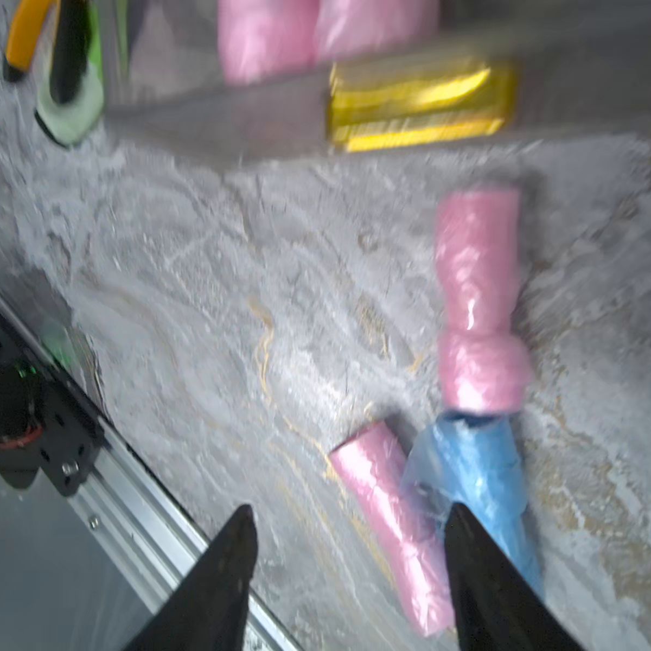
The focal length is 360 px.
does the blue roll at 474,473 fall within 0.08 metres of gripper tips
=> No.
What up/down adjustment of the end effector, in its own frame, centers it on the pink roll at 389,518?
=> 0.095 metres down.
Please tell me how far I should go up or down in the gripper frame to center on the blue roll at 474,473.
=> 0.055 metres down.
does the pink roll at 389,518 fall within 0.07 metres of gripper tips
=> No.
